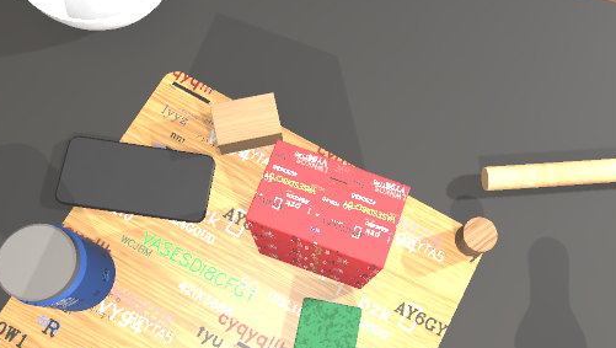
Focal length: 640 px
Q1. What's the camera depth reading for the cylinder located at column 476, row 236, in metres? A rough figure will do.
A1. 0.61

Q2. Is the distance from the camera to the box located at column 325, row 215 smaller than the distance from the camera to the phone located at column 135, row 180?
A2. Yes.

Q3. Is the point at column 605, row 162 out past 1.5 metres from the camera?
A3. No.

